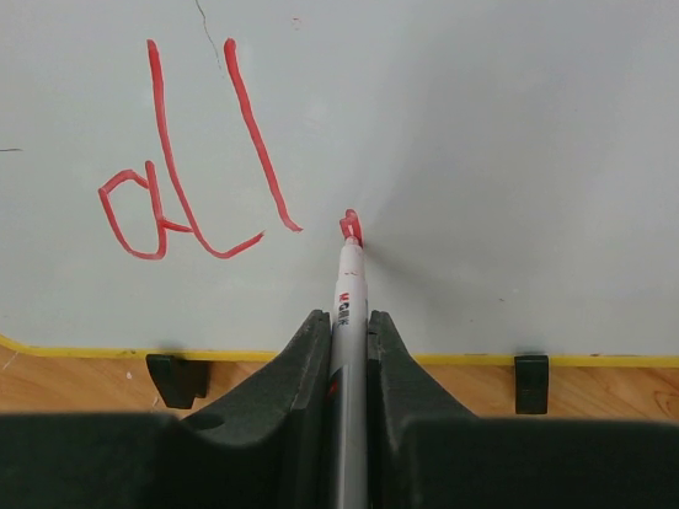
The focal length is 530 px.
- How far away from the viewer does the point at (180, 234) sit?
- 201 millimeters.
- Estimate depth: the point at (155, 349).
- 246 millimeters.
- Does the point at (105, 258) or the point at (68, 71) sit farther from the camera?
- The point at (105, 258).
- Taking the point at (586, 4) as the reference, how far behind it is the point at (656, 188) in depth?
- 25 millimeters.
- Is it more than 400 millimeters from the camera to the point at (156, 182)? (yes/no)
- No.
